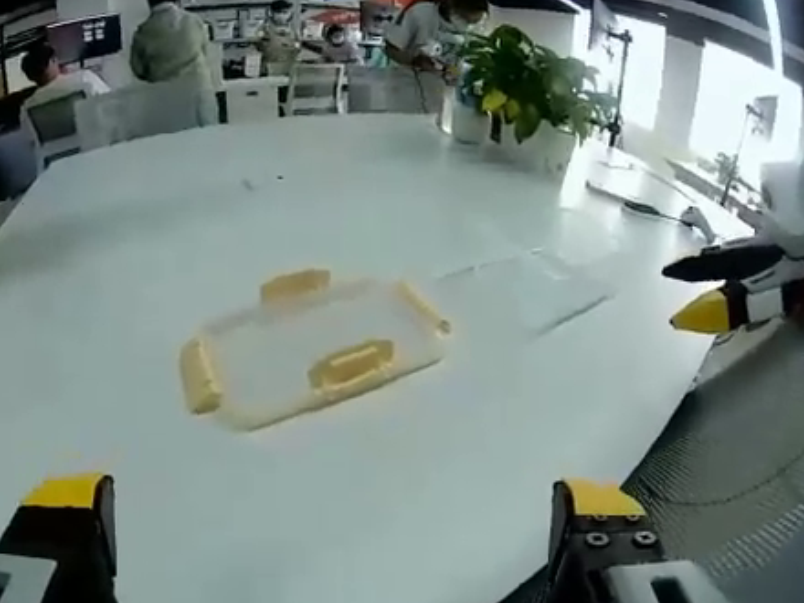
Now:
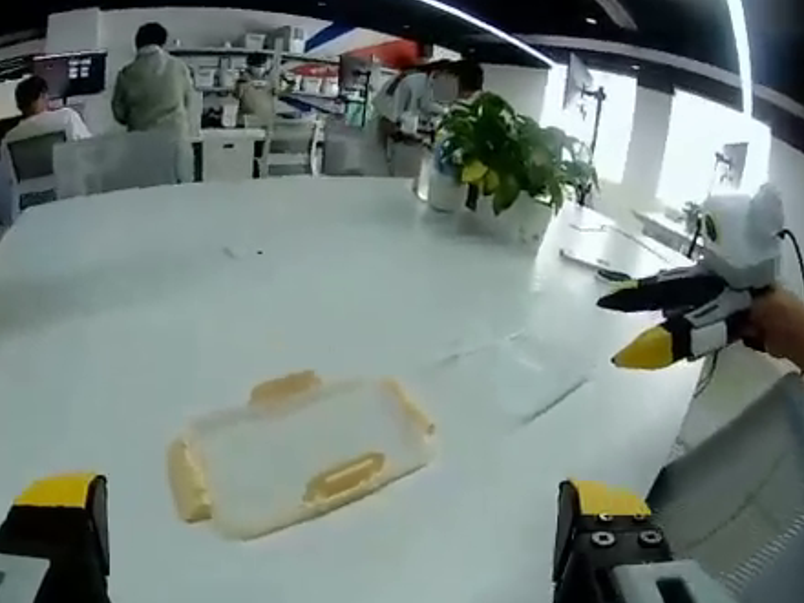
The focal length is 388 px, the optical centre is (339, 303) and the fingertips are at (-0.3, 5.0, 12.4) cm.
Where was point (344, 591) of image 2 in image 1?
[348, 482]
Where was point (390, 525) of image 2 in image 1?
[399, 417]
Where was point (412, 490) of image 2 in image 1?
[423, 385]
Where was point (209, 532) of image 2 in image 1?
[216, 423]
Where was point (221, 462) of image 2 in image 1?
[230, 360]
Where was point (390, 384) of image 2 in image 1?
[401, 285]
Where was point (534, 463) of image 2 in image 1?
[551, 374]
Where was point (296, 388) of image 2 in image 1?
[306, 286]
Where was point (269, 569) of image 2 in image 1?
[273, 457]
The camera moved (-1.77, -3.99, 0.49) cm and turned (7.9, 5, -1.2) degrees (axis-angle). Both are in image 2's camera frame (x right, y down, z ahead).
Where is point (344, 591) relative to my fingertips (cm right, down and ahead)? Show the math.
Match in image 1: (348, 482)
Lens distortion: too large to triangulate
Depth ≈ 18.0 cm
Right of the camera ≈ 0.3 cm
Down from the camera ≈ 16.8 cm
From the fingertips = (right, down, depth) - fingertips = (0.3, 16.8, 18.0) - (-0.3, 5.0, 12.4) = (0.6, 11.8, 5.6) cm
Between the fingers? no
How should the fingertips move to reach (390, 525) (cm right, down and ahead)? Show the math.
Match in image 1: (399, 417)
Lens distortion: too large to triangulate
Depth ≈ 22.5 cm
Right of the camera ≈ 3.4 cm
Down from the camera ≈ 14.7 cm
From the fingertips = (right, down, depth) - fingertips = (3.4, 14.7, 22.5) - (-0.3, 5.0, 12.4) = (3.7, 9.7, 10.1) cm
Between the fingers? no
